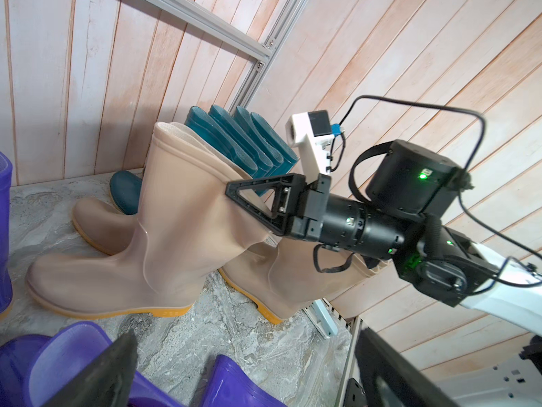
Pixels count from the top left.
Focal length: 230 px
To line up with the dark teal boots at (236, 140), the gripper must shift left.
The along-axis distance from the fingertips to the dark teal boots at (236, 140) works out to 38.0 cm.
